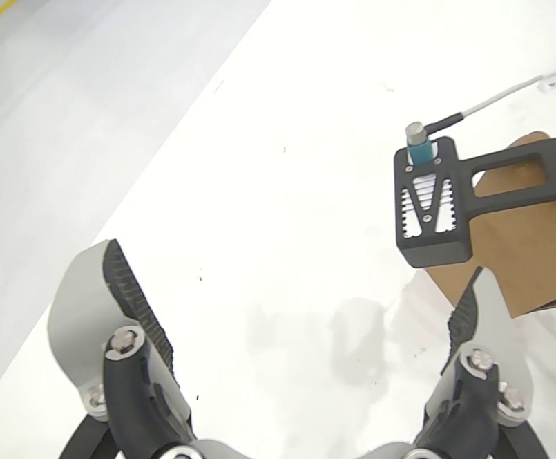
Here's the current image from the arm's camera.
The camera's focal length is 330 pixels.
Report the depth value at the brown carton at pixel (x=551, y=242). ~16.6cm.
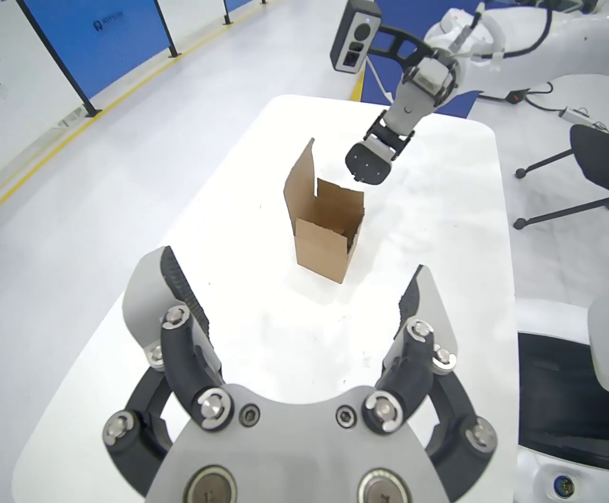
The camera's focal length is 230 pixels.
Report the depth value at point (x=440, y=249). ~37.6cm.
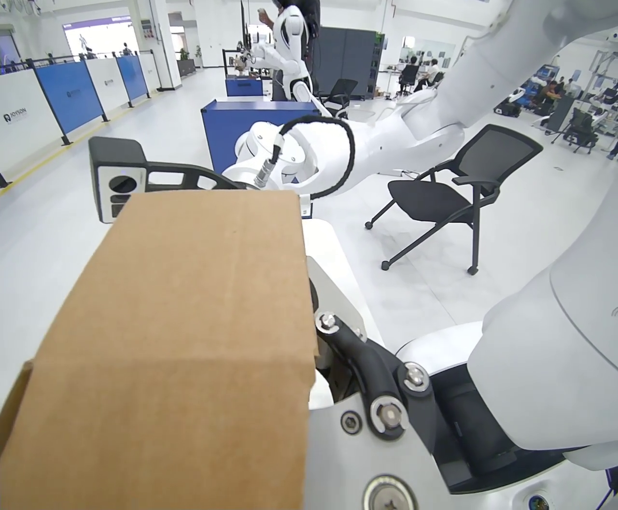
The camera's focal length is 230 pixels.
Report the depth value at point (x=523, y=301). ~28.0cm.
